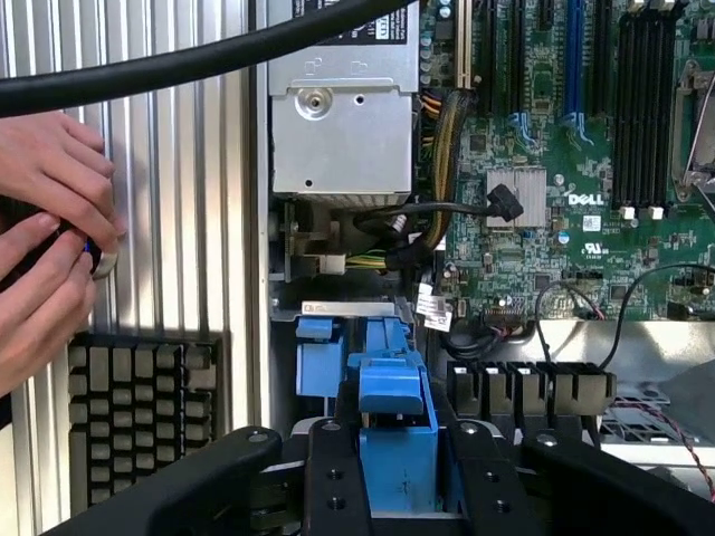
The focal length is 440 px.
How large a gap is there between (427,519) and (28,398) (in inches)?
17.71

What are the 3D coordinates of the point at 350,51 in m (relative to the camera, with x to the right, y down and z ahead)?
(-0.003, -0.096, 0.190)

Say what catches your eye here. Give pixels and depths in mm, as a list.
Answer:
- keyboard [140,402]: 356 mm

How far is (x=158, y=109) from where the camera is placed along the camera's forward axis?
1.210 ft

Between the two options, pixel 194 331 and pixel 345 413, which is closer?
pixel 345 413

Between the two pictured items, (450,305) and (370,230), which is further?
(450,305)

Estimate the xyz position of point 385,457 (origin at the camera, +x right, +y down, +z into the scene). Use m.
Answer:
(0.007, 0.047, 0.112)

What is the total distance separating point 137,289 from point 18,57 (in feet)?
0.725

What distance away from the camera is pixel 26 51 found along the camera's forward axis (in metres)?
0.370

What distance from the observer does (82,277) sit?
12.84 inches

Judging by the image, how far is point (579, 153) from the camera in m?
0.332

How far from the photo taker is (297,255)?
9.62 inches

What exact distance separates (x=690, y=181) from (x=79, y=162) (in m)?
0.456

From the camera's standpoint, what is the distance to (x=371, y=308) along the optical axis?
21.1 cm

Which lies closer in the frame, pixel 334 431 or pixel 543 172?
pixel 334 431

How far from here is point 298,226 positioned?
234 millimetres

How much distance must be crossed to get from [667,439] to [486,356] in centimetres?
12.6

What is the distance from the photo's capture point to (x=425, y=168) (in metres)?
0.327
